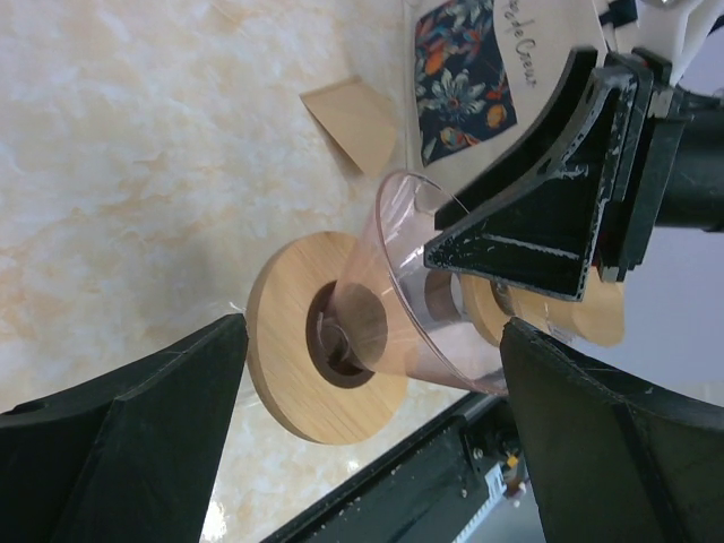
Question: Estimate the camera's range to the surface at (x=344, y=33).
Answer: 539 millimetres

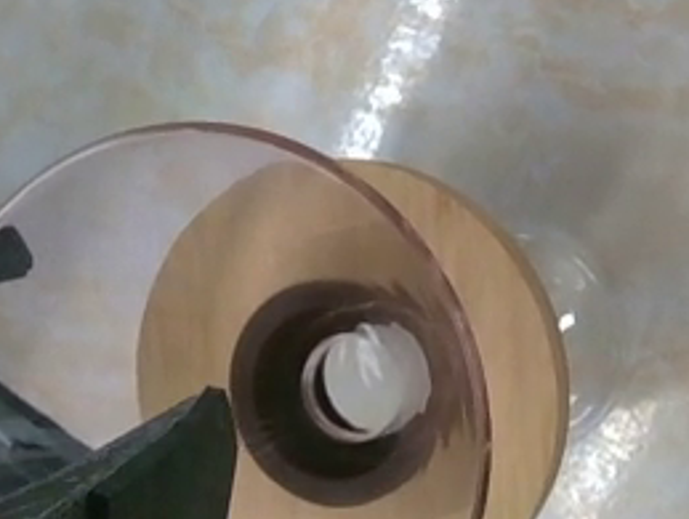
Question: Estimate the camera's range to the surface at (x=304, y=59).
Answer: 435 millimetres

